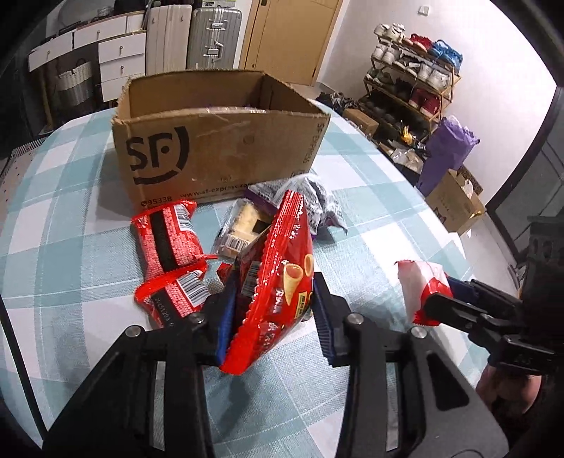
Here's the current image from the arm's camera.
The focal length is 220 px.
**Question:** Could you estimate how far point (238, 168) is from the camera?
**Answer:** 0.200 meters.

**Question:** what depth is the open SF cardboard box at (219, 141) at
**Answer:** 0.166 meters.

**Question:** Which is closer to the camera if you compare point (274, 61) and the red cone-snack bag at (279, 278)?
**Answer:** The red cone-snack bag at (279, 278).

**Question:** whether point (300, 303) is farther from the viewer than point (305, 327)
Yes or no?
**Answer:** No.

